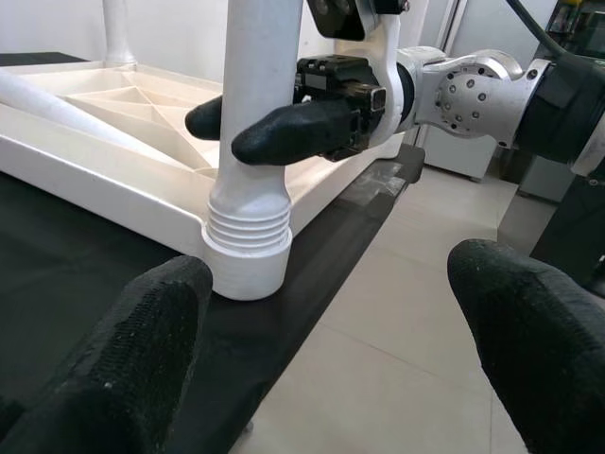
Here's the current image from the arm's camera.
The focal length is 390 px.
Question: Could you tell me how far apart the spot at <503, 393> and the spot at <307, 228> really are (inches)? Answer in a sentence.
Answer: Between the spot at <503, 393> and the spot at <307, 228>, the distance is 11.2 inches.

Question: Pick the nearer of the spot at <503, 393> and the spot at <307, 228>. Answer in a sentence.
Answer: From the camera's viewpoint, the closer of the spot at <503, 393> and the spot at <307, 228> is the spot at <503, 393>.

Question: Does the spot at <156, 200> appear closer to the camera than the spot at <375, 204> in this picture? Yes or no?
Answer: Yes.

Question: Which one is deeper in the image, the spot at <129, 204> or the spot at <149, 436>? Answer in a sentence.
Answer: Of the spot at <149, 436> and the spot at <129, 204>, the camera is farther from the spot at <129, 204>.

